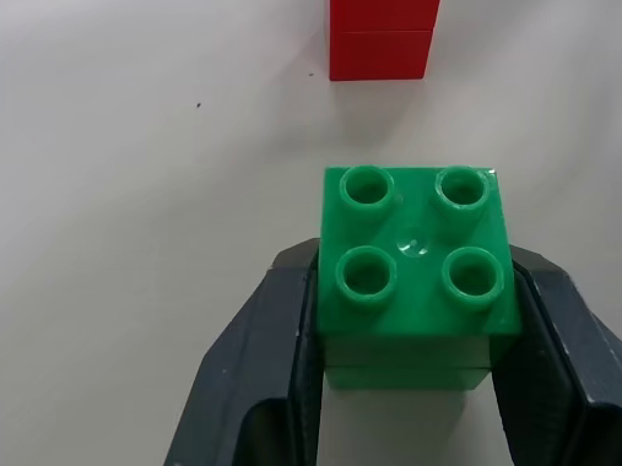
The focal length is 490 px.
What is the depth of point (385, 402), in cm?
9.4
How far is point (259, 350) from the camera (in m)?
0.06
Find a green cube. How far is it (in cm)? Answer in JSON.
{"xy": [416, 299], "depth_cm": 7.2}
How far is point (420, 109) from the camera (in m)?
0.15
